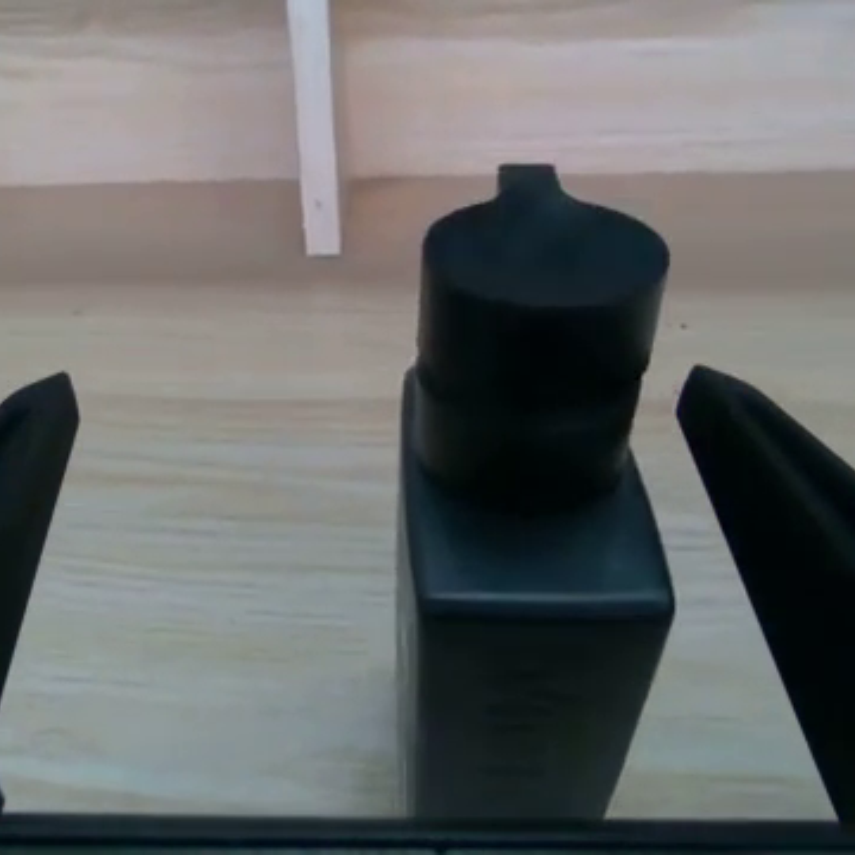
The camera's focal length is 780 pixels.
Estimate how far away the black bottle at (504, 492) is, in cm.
11.0
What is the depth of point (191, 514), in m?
0.261
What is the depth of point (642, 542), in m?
0.102
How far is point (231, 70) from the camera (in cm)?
44.3
